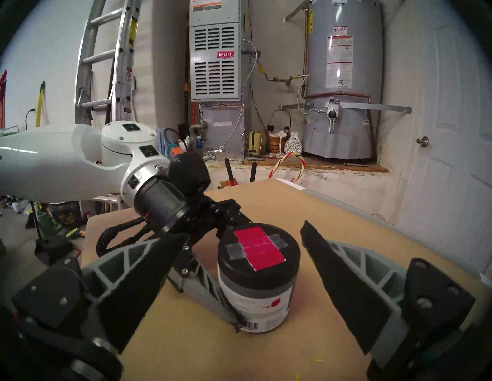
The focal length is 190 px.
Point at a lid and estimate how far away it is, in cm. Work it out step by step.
Location: (258, 250)
Opposite edges: (218, 252), (299, 261)
Size in pixels = √((299 - 218)² + (261 - 252)²) = 81 px
Physical size ≈ 6.7 cm
Distance = focal length × physical size / size in pixels = 190 × 6.7 / 81 = 15.7 cm
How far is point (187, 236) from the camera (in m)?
0.11
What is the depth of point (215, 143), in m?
1.55
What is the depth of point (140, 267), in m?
0.07
